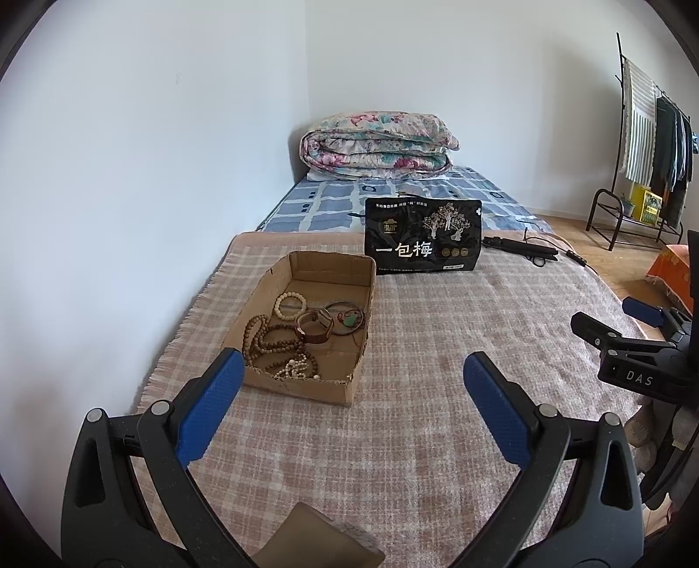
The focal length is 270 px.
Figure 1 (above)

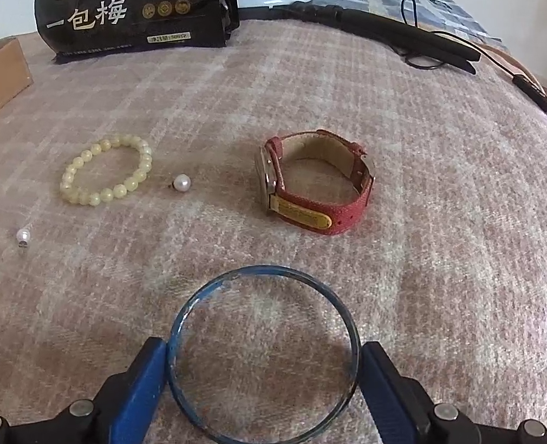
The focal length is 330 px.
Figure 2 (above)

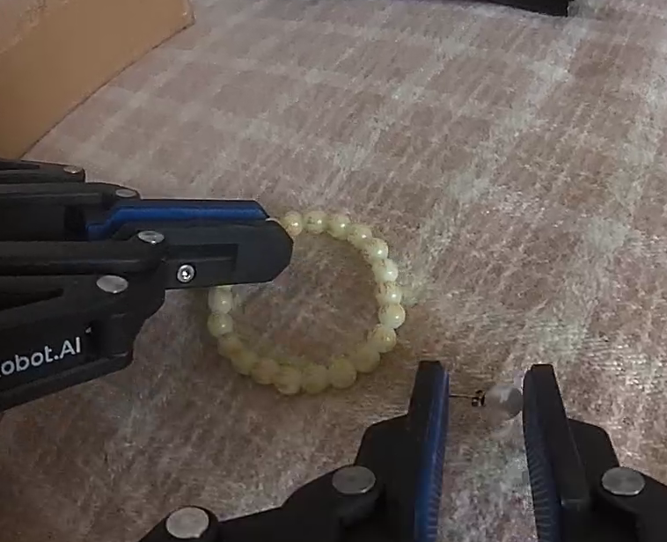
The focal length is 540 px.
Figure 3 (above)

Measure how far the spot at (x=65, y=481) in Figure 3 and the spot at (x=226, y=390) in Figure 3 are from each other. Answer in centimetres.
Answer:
6.3
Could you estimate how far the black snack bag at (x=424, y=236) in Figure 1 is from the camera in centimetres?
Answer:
50.1
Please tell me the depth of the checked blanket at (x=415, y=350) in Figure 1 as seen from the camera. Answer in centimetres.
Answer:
36.9
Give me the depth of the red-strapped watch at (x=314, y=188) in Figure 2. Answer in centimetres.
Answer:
16.9
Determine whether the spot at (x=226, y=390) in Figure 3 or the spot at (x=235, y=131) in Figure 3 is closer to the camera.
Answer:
spot at (x=226, y=390) in Figure 3
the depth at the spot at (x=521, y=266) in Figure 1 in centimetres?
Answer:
53.6
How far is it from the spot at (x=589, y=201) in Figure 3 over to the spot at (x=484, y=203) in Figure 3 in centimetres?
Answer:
3.4
